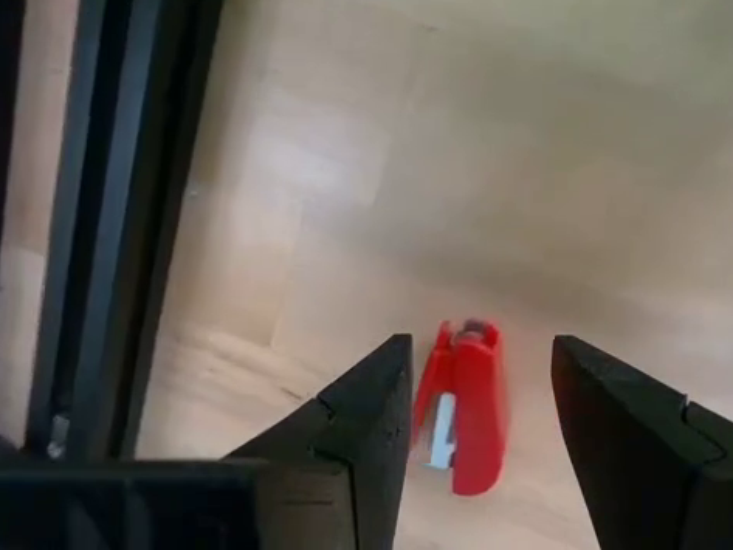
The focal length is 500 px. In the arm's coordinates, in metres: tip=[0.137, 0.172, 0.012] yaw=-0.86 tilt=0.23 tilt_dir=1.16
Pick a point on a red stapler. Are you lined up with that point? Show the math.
Red stapler: pixel (462, 403)
Where the gripper would land: (481, 353)
Error right in the picture: about -0.004 m
Error up in the picture: about -0.012 m
Picture right, in the arm's axes = (cos(yaw), sin(yaw)) = (cos(-0.86), sin(-0.86)) = (0.652, -0.758)
Picture up, in the arm's axes = (-sin(yaw), cos(yaw)) = (0.758, 0.652)
Move = error right * picture right + error up * picture up = -0.004 * (0.652, -0.758) + (-0.012) * (0.758, 0.652) = (-0.012, -0.005) m
Target = tip + move = (0.137, 0.172) + (-0.012, -0.005) = (0.125, 0.167) m
Distance to move = sqrt((-0.012)^2 + (-0.005)^2) = 0.013 m
Lined up (within 0.02 m)? 0.013 < 0.02, so yes
